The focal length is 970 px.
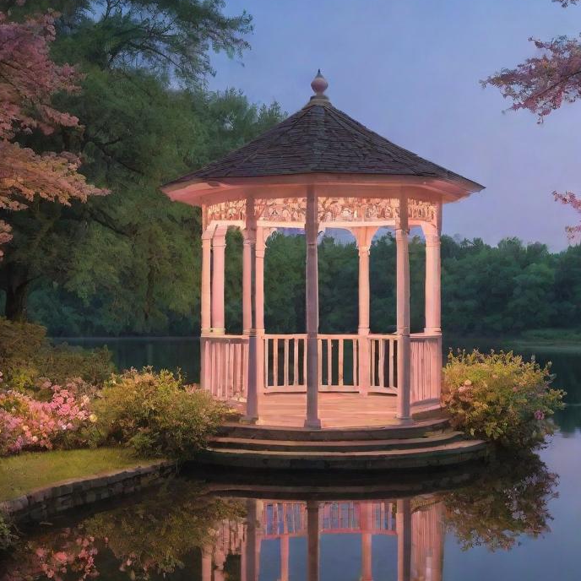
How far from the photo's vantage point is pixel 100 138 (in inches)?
667

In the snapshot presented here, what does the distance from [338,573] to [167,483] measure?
3815 mm

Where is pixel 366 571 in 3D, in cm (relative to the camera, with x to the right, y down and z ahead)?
(53, 197, 671)

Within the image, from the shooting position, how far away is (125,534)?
7.76 m

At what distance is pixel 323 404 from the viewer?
1373 cm

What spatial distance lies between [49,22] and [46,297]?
3335 cm

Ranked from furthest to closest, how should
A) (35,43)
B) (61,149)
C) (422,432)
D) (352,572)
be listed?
(61,149)
(422,432)
(35,43)
(352,572)

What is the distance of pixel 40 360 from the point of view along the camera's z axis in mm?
13244

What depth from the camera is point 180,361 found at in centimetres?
3643

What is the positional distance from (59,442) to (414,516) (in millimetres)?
4374

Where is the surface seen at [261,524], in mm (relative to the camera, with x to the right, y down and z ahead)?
(-248, 1993, 8175)

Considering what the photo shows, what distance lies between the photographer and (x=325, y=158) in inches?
456

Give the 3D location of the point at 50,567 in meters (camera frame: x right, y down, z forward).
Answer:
(-1.67, 1.92, 6.69)

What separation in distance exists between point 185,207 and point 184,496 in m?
9.64

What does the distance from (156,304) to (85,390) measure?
8196mm

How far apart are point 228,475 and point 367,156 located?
4.18 metres

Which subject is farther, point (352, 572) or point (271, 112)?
point (271, 112)

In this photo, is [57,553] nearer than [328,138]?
Yes

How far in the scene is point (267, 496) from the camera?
9456 millimetres

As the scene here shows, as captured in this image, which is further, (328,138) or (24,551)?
(328,138)

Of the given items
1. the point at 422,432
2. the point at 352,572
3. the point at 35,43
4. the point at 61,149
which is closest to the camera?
the point at 352,572

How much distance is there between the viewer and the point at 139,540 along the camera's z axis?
7.59 m

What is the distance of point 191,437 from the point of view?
422 inches
